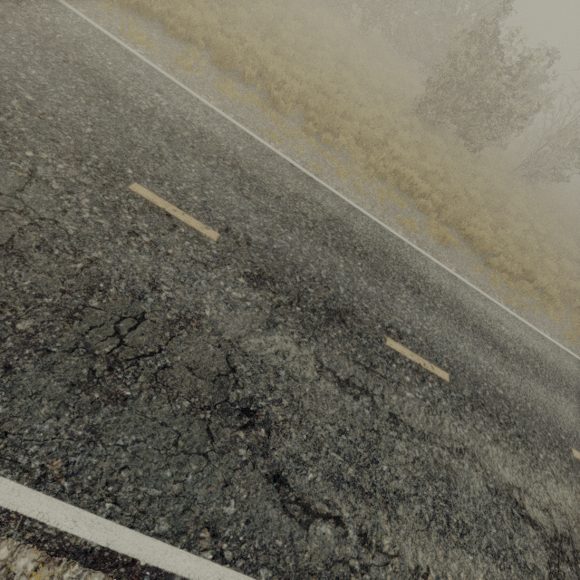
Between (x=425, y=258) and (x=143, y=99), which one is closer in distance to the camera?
(x=143, y=99)

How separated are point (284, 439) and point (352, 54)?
61.8 feet

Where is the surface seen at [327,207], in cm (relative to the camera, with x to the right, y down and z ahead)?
(88, -194, 680)

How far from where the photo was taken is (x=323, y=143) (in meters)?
8.91

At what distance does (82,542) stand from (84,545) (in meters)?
0.03

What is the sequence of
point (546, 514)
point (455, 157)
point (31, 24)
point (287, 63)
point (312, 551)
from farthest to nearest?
1. point (455, 157)
2. point (287, 63)
3. point (31, 24)
4. point (546, 514)
5. point (312, 551)

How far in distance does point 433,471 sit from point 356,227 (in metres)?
4.95

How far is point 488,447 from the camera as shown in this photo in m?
5.10

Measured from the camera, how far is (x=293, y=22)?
42.9ft

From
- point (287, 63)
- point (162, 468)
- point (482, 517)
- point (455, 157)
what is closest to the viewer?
point (162, 468)

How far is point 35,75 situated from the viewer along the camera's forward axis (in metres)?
4.74

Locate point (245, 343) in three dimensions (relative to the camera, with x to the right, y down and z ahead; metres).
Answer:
(-0.62, 0.73, 4.01)

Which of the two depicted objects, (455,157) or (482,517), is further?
(455,157)

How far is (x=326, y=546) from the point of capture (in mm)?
3283

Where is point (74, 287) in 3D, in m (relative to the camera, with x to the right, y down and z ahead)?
(-2.53, -0.03, 3.41)

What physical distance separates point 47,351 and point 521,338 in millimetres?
10017

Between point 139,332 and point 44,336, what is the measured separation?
88cm

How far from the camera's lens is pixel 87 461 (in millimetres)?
2750

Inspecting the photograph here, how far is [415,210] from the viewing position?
9.45 metres

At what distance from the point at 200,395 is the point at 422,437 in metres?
3.51

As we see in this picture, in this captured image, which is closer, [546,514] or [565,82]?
[546,514]

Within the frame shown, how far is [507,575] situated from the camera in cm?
408

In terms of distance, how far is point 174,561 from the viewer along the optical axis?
270 centimetres
